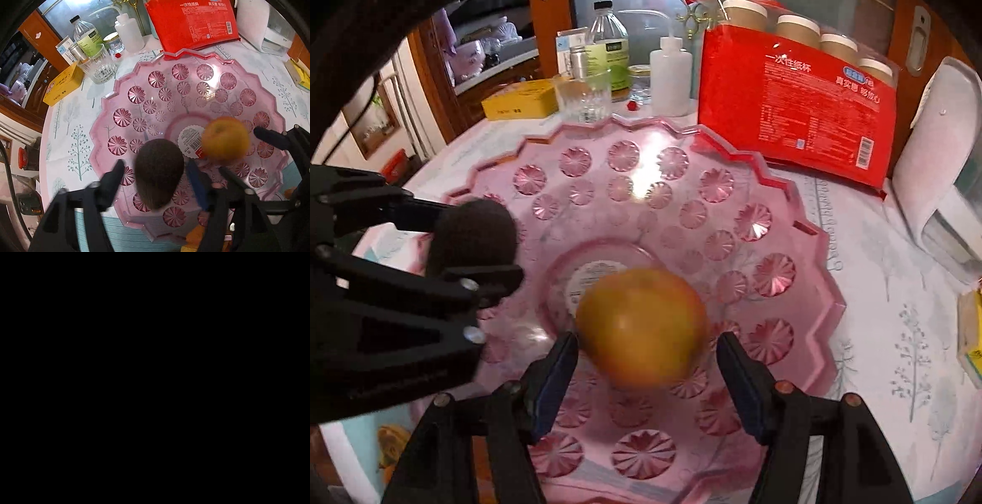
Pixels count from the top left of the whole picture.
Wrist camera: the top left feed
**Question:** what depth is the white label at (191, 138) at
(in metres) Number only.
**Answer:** 0.18

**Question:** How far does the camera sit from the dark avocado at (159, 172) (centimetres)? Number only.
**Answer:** 8

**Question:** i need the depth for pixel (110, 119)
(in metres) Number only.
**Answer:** 0.16

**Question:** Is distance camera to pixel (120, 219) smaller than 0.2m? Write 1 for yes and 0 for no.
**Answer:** 1

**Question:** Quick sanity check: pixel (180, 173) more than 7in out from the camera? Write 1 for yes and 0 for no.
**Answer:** 0

